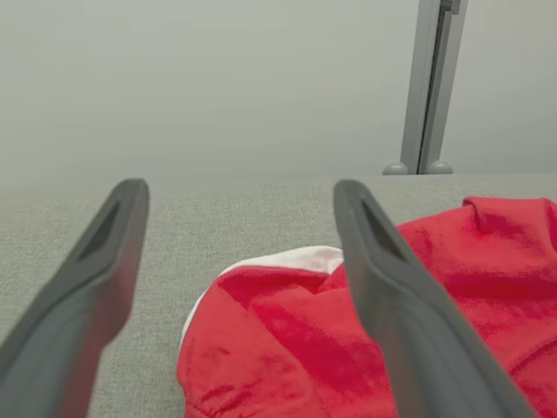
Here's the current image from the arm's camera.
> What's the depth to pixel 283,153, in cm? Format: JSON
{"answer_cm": 77.5}
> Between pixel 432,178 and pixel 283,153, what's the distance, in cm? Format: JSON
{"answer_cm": 34.5}
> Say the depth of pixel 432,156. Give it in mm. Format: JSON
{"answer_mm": 794}
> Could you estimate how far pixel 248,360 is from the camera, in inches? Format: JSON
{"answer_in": 8.3}
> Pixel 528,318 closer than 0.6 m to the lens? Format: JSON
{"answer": true}
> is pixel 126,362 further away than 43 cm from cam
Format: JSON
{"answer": false}
